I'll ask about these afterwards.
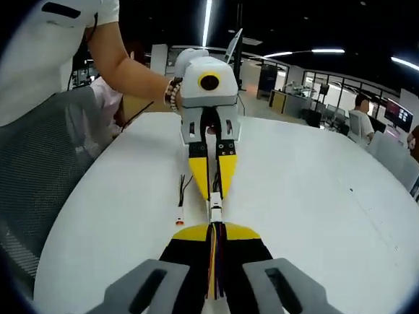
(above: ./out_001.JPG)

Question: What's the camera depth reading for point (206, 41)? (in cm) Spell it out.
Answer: Four hundred fifty-five centimetres

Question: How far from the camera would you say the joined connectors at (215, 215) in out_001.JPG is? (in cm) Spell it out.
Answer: Fourteen centimetres

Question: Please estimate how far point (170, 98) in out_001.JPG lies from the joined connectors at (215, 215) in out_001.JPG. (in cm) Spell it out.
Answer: Twenty-two centimetres

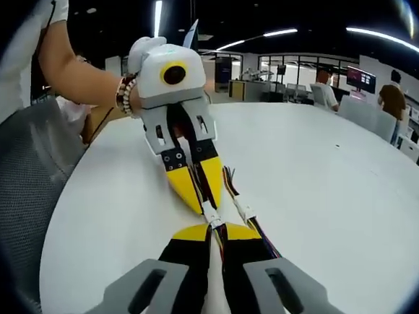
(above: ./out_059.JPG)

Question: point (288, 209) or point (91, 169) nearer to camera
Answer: Point (288, 209)

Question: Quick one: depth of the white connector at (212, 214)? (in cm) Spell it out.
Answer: Thirteen centimetres

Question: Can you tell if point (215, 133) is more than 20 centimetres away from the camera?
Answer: No

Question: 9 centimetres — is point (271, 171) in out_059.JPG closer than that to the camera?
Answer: No

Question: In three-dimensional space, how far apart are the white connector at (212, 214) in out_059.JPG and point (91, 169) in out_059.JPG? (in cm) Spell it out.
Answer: Twenty-four centimetres

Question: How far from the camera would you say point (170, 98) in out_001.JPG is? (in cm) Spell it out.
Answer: Twenty-six centimetres

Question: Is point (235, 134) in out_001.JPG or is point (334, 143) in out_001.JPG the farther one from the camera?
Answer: Point (334, 143) in out_001.JPG

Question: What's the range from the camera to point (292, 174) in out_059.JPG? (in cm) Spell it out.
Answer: Twenty centimetres

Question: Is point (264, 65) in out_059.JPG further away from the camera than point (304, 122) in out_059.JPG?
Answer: Yes

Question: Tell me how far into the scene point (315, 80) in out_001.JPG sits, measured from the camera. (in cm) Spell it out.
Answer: Four hundred forty-five centimetres

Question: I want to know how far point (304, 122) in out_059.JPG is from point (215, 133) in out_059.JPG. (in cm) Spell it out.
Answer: Forty-four centimetres

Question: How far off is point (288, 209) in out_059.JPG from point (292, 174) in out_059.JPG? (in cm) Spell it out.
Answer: Seven centimetres

